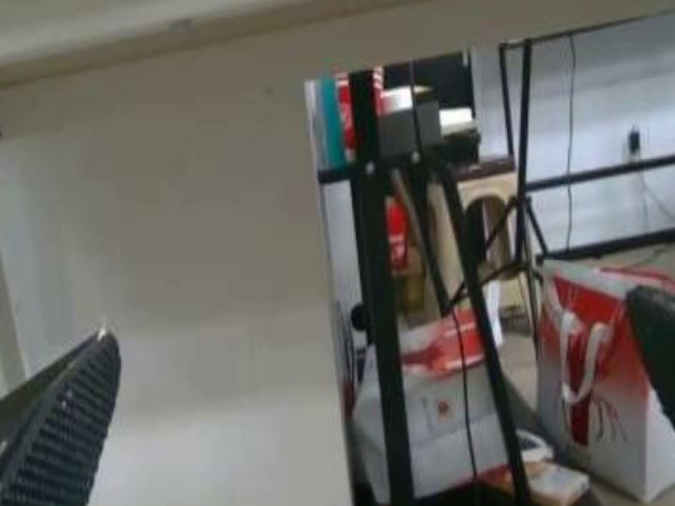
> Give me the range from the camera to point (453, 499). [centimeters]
113.5
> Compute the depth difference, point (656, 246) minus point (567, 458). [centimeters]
163.2
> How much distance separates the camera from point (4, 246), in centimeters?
86.2
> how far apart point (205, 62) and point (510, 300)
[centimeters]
162.9
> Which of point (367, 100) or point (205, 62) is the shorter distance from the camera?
point (205, 62)
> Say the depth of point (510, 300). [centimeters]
213.3
